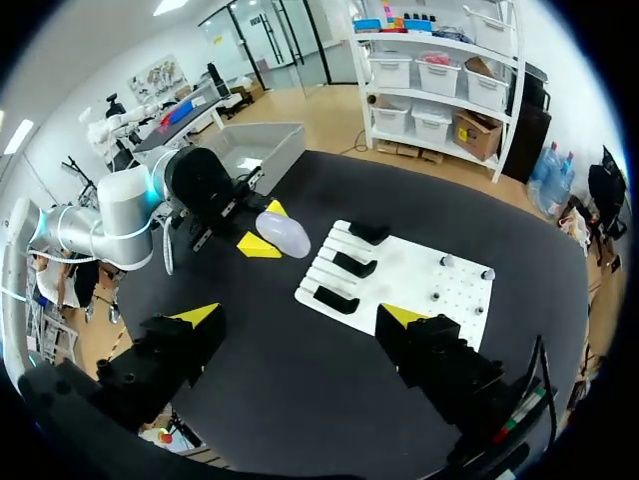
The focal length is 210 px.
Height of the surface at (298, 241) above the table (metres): 0.16
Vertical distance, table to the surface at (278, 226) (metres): 0.17
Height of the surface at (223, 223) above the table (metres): 0.15
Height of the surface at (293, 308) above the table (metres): 0.00
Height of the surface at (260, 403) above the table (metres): 0.00
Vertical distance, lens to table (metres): 0.31
